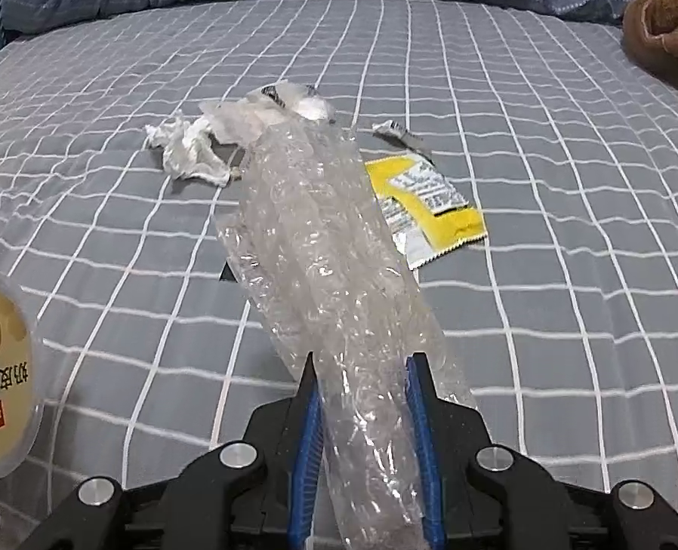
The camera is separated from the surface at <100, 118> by 469 millimetres.
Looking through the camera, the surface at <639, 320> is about 249 millimetres away.
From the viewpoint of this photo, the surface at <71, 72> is 623 millimetres away.
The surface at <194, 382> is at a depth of 236 millimetres.
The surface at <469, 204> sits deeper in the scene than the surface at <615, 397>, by 99 millimetres.
